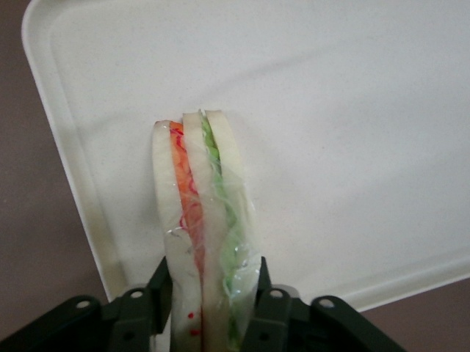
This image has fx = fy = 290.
[INFO] shift to point the fingers at the sandwich at pixel [197, 213]: 6 mm left, 42 mm up
[INFO] the cream tray at pixel [352, 147] sideways correction: 99 mm right
[INFO] the cream tray at pixel [352, 147] approach-axis distance ahead of gripper: 62 mm
[INFO] the cream tray at pixel [352, 147] vertical misalignment, end effector frame: 68 mm up
